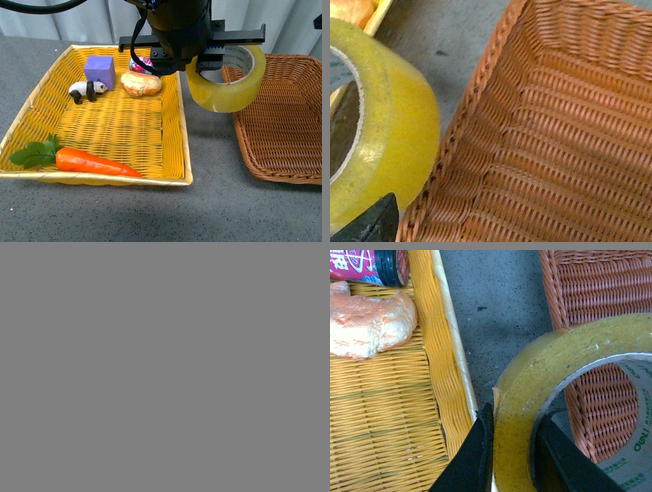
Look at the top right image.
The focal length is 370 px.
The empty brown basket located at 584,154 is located 24 cm from the end effector's fingertips.
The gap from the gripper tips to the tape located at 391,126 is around 10 cm.
